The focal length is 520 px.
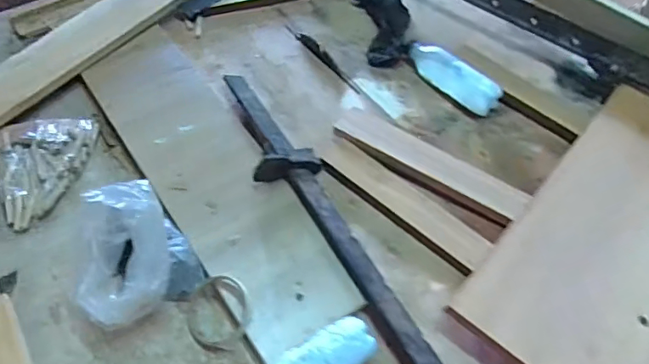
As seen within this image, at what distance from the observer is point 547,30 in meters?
0.919

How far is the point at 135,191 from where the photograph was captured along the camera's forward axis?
62.4 centimetres

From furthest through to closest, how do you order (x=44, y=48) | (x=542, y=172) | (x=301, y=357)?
1. (x=44, y=48)
2. (x=542, y=172)
3. (x=301, y=357)

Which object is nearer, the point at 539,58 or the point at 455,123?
the point at 455,123

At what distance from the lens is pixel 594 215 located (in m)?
0.687

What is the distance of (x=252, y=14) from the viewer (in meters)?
1.031

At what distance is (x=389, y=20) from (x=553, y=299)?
60.7 cm

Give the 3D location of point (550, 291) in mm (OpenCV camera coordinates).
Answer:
(264, 129, 623)

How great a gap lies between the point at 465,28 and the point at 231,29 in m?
0.443

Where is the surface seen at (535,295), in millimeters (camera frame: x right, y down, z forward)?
(247, 134, 623)

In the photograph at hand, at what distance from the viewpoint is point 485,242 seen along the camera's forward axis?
0.704 metres

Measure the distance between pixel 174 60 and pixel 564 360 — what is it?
0.749 meters

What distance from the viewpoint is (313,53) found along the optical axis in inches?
37.23

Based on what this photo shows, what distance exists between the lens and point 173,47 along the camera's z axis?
0.939 metres

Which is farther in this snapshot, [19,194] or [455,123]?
[455,123]

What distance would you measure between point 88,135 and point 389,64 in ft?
1.740

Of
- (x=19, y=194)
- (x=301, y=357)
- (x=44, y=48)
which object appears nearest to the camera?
(x=301, y=357)

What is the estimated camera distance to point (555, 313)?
0.611 meters

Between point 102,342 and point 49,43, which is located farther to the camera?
point 49,43

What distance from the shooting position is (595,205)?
27.49 inches

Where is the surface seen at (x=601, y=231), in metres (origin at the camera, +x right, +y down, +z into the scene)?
(0.349, 0.063, 0.676)

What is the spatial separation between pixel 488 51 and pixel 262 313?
643mm

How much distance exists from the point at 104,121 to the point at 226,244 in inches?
12.49
